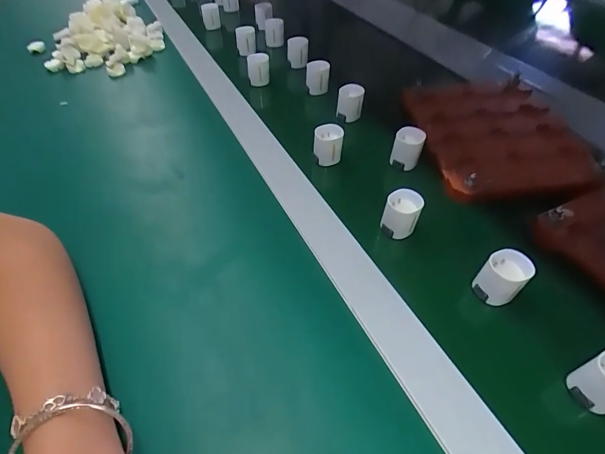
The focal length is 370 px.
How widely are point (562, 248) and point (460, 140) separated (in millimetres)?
149

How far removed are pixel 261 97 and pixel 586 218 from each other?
42.3cm

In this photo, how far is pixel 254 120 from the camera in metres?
0.474

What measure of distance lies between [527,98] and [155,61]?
50.8 centimetres

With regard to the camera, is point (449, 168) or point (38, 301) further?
point (449, 168)

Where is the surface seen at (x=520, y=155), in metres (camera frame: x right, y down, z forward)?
(0.221, -0.073, 0.407)

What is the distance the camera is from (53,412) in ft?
0.625

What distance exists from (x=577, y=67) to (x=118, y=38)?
1.108 meters

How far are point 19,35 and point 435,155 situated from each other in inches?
26.26

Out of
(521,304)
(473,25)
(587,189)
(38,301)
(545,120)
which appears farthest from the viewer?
(473,25)

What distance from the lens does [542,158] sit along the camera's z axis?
40.5cm

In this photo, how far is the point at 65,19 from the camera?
57.1 centimetres

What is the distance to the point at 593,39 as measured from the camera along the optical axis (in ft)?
3.261

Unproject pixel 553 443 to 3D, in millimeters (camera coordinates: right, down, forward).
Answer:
(183, 160, 296)

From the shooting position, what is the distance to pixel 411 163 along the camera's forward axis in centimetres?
41.1

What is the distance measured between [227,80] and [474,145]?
317mm

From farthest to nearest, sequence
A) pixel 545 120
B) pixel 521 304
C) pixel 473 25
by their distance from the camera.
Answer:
pixel 473 25
pixel 545 120
pixel 521 304

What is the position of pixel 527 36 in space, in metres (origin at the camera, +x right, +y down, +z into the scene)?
(0.538, -0.460, 0.962)

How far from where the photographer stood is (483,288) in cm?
30.9

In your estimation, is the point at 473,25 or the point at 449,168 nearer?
the point at 449,168

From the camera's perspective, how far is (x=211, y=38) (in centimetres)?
63.5

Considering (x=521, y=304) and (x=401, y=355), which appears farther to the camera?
(x=521, y=304)

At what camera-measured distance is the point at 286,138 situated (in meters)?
0.663
